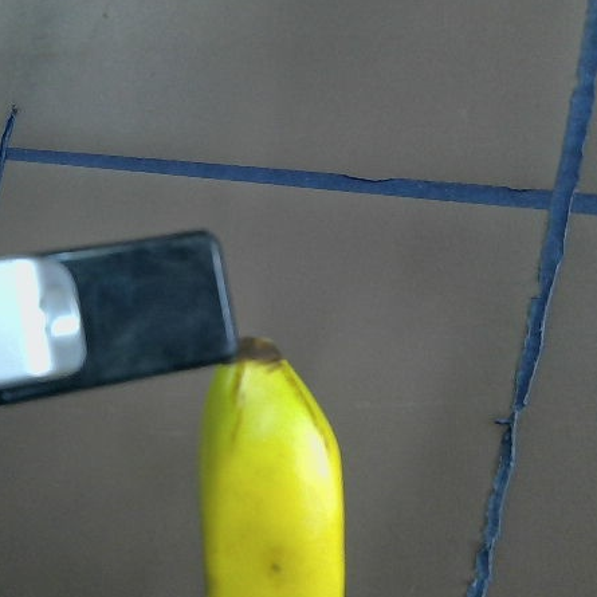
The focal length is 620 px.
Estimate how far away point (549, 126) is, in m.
0.308
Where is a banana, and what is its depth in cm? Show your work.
Position in the image: (273, 494)
Edge pixels: (200, 493), (344, 493)
Apparent span = 344 - 200 = 144 px
Actual span ≈ 2.7 cm
Distance = focal length × actual span / apparent span = 620 × 2.7 / 144 = 11.6 cm
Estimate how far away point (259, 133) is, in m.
0.387
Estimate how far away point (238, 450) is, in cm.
11.4
